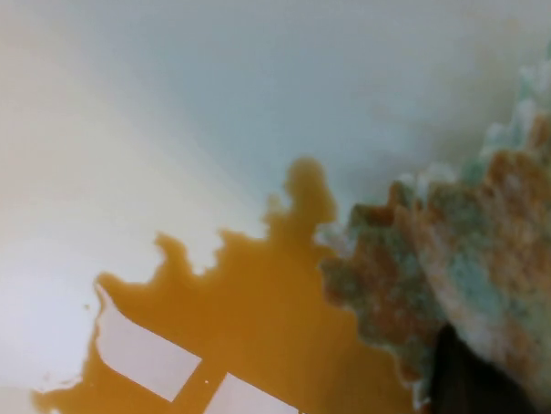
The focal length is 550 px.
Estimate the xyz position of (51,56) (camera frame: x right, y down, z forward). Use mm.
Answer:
(-65, -44, 161)

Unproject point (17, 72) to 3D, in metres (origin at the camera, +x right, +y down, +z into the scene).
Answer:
(-0.078, -0.041, 0.166)

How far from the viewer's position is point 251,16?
143mm

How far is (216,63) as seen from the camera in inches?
5.86

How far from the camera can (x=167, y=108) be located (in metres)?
0.16

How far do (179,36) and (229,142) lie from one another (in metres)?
0.03

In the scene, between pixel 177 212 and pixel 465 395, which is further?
pixel 177 212

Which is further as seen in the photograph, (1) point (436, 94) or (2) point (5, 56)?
(2) point (5, 56)

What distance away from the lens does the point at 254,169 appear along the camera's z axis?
155 mm

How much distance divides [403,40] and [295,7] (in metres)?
0.03

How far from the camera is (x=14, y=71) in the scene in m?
0.17

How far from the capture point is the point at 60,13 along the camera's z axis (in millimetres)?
157

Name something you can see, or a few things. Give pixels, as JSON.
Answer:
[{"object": "brown-and-green blotched cloth", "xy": [475, 245]}, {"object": "puddle", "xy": [251, 300]}]

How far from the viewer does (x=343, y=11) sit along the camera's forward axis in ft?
0.45

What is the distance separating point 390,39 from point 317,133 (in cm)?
2.9

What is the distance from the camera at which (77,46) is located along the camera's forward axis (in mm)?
158

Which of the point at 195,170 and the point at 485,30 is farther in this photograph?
the point at 195,170

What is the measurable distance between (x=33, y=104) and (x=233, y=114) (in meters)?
0.06
